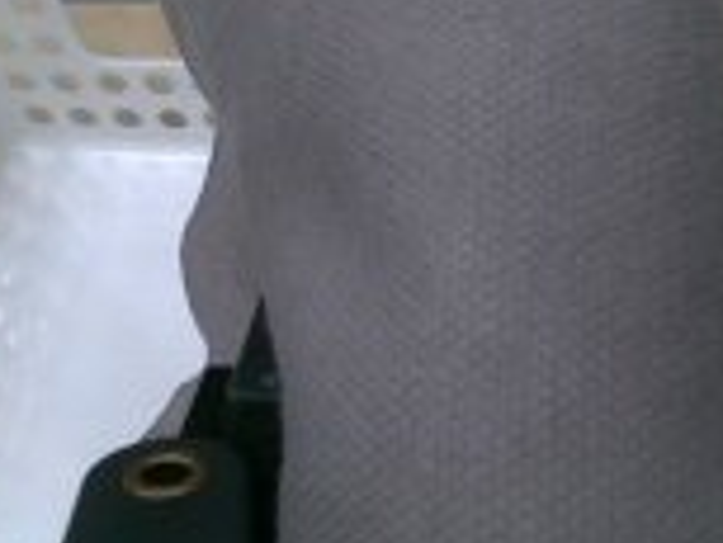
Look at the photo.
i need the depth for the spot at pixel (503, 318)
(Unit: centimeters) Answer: about 6.2 cm
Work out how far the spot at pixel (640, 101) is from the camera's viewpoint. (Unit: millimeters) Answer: about 65 mm
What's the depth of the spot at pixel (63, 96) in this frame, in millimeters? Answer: about 302 mm
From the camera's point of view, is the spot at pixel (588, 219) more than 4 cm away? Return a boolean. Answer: true
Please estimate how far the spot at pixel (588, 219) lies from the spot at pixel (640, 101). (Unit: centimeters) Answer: about 0.9 cm
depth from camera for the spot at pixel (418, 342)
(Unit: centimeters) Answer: about 6.3 cm
